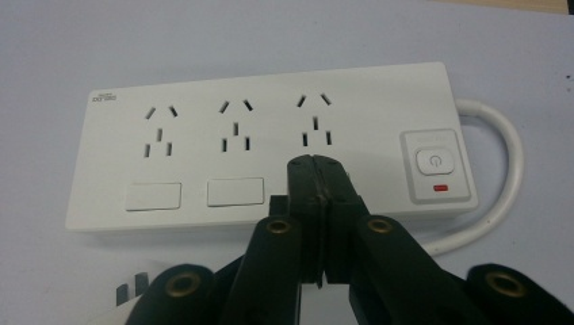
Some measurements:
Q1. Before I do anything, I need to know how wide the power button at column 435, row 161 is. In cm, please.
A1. That'd be about 1.3 centimeters.

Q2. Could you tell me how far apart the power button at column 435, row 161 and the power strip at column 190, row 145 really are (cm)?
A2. About 12.9 centimeters apart.

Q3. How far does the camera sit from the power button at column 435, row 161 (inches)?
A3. It's roughly 5.8 inches from the lens.

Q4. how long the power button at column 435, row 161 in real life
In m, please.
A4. Probably 0.018 meters.

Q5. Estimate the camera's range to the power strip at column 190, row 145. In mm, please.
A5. Around 163 millimeters.

